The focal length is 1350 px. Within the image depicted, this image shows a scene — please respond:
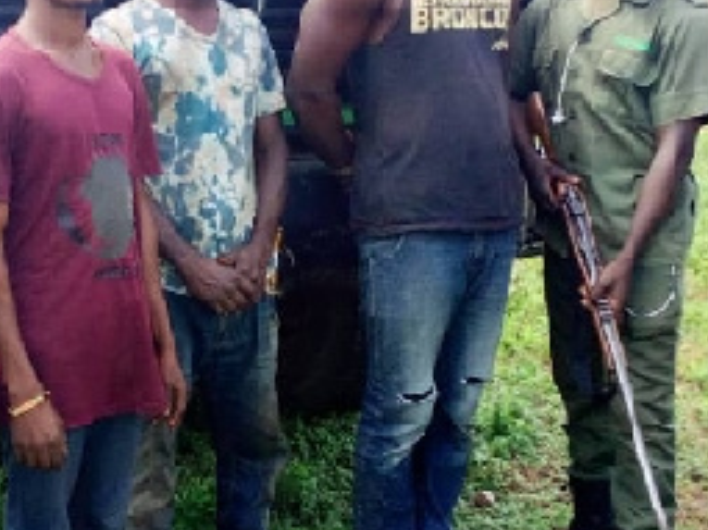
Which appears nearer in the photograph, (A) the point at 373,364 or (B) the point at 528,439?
(A) the point at 373,364

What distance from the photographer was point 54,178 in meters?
2.48

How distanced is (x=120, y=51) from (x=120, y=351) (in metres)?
0.60

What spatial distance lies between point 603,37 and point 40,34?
1423mm

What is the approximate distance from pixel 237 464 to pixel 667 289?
1112 mm

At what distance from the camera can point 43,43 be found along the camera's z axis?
2523mm

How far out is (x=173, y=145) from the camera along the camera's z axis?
2.87m

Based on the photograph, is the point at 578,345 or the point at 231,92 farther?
the point at 578,345

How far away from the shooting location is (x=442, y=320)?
3.21m

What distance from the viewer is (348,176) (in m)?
3.34

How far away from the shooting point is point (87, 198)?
2526 millimetres

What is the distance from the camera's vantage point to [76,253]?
2.52 metres

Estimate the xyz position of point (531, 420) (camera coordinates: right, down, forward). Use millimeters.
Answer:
(633, 556, 4936)

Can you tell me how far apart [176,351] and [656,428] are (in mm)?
1243

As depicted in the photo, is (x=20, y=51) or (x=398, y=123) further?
(x=398, y=123)

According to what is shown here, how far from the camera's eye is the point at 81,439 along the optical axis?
8.63ft

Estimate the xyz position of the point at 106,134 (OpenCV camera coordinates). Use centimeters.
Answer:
(-47, -25, 255)

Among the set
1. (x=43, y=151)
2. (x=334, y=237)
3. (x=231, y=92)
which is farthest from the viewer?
(x=334, y=237)

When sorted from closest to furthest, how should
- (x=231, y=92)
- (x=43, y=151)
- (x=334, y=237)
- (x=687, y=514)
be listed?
(x=43, y=151) < (x=231, y=92) < (x=334, y=237) < (x=687, y=514)

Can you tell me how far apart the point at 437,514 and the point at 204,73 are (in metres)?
1.35

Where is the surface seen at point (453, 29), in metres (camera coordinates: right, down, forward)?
(0.23, -0.54, 3.09)

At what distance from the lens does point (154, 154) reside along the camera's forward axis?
8.85ft

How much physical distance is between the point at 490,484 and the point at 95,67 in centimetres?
235
